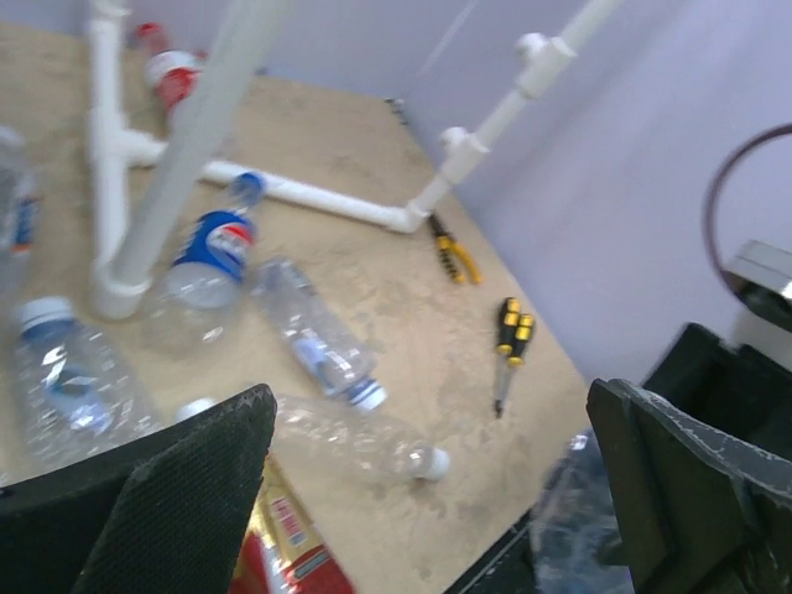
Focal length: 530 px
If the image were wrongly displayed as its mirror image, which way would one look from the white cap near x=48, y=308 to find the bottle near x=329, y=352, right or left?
Left

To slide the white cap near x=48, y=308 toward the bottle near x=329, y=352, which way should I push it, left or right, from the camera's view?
Right

